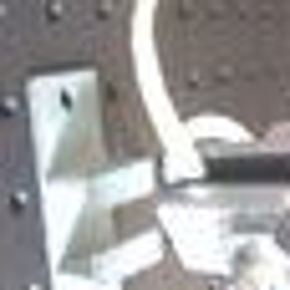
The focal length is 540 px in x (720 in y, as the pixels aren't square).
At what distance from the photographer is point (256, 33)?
0.942 feet

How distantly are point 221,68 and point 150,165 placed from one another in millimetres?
92

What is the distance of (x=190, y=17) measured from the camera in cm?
24.8

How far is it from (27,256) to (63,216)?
1.7 cm

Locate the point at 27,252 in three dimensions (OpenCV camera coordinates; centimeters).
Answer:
(-4.0, 2.7, 18.0)

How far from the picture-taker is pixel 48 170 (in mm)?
185

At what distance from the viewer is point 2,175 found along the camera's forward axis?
0.574 ft

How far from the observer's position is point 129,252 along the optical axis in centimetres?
17.6

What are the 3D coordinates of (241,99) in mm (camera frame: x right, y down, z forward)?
(49, -18, 273)

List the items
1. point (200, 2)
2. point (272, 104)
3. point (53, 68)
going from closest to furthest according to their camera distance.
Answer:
point (53, 68) → point (200, 2) → point (272, 104)

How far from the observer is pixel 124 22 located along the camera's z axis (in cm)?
21.9

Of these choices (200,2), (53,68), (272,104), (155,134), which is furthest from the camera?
(272,104)

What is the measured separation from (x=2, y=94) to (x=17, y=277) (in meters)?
0.05

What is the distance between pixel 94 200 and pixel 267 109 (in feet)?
0.49

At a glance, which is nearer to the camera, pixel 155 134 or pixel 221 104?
pixel 155 134

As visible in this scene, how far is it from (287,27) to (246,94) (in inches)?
2.27

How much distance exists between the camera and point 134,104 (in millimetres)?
220

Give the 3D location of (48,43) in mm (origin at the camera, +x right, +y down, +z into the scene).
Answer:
(-34, -28, 191)

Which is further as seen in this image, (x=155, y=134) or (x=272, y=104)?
(x=272, y=104)

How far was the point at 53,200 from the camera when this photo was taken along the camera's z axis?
185mm

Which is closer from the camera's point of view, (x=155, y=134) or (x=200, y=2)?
(x=155, y=134)

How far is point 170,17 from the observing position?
23.8 centimetres

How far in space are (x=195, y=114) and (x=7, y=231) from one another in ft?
0.34
